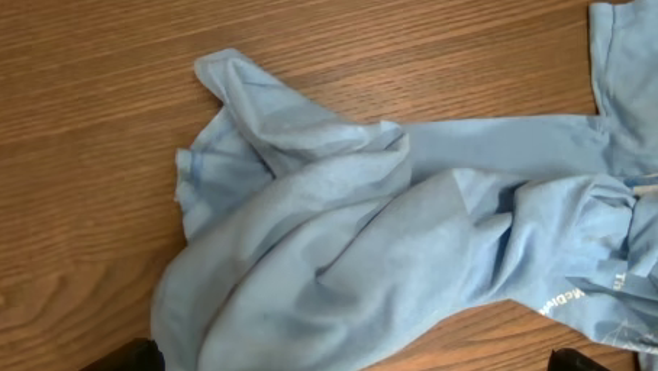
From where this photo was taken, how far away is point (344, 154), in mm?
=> 316 millimetres
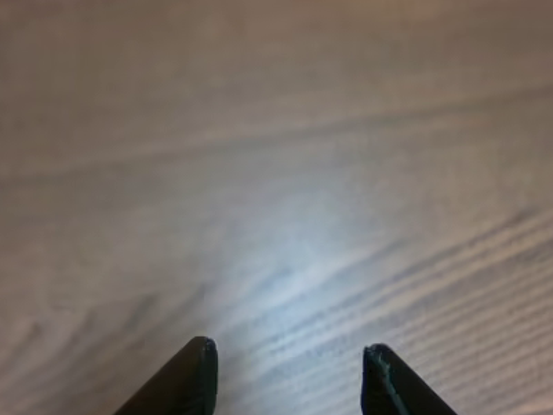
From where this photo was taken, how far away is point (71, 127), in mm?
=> 295 millimetres
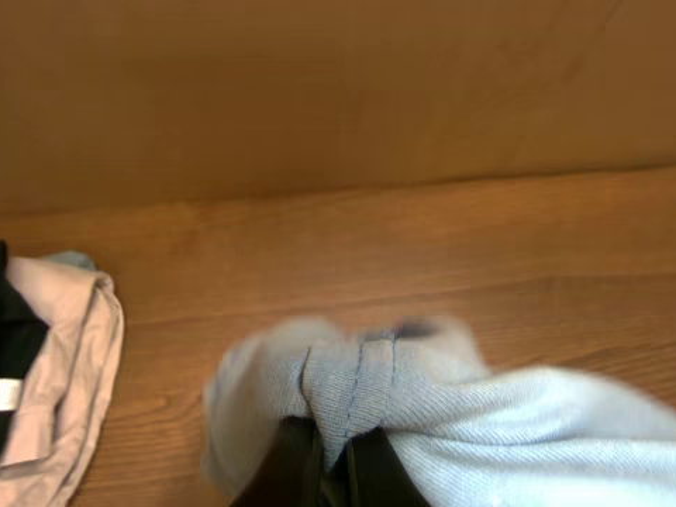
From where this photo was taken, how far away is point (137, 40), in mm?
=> 359 millimetres
